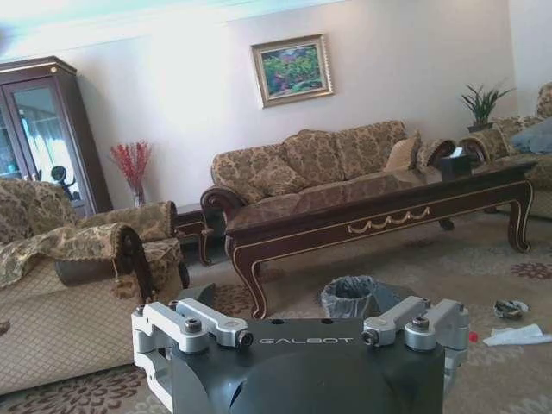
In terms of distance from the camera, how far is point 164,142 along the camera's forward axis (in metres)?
3.590

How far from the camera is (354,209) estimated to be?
1737mm

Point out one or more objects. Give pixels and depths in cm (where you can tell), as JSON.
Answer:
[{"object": "table", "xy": [379, 211], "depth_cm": 176.6}, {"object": "bin", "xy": [348, 296]}, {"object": "paper", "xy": [517, 335], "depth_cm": 118.0}, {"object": "wrapper", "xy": [509, 306], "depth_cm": 134.4}]

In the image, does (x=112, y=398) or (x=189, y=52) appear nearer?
(x=112, y=398)

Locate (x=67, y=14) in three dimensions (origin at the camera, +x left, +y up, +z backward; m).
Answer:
(1.978, 1.866, -3.178)

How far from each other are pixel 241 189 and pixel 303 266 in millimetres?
914

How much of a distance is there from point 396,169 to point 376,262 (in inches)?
51.86

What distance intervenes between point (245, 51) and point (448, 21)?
2302 mm

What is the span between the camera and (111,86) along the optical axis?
136.02 inches

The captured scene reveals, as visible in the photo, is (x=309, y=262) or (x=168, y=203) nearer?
(x=168, y=203)

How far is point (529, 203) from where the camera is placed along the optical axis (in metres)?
1.848

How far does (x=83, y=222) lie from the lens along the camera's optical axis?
208.6 cm

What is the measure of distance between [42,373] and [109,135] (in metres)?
2.651

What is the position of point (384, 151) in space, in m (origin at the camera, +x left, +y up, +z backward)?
(-1.095, 0.623, -3.489)

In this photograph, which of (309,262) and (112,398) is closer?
(112,398)

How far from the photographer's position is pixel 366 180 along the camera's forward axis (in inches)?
98.78

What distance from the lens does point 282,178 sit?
322.3 cm

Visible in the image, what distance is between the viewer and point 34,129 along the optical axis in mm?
3103
